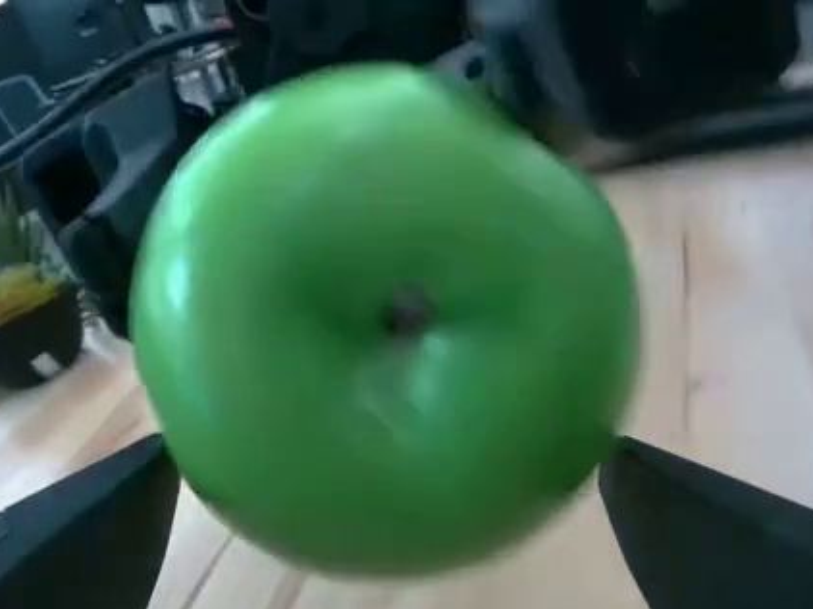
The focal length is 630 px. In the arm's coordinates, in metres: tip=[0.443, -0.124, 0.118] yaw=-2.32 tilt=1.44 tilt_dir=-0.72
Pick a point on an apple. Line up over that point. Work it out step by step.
Apple: pixel (390, 318)
Where the gripper would land: (394, 462)
Offset right in the image ≈ 0.005 m
Offset up in the image ≈ -0.009 m (measured parallel to the ground, though from here the point appears above the landing spot)
Image right, in the arm's axes = (cos(yaw), sin(yaw)) = (cos(-2.32), sin(-2.32)) = (-0.681, -0.732)
Image up, in the arm's axes = (-sin(yaw), cos(yaw)) = (0.732, -0.681)
Move = offset right · image right + offset up · image up = 0.005 · (-0.681, -0.732) + (-0.009) · (0.732, -0.681) = (-0.010, 0.002) m
Goal = tip + move = (0.443, -0.124) + (-0.010, 0.002) = (0.433, -0.122) m
Length of the move = √((-0.010)² + 0.002²) = 0.010 m
Already lined up (within 0.02 m)? 0.010 < 0.02, so yes
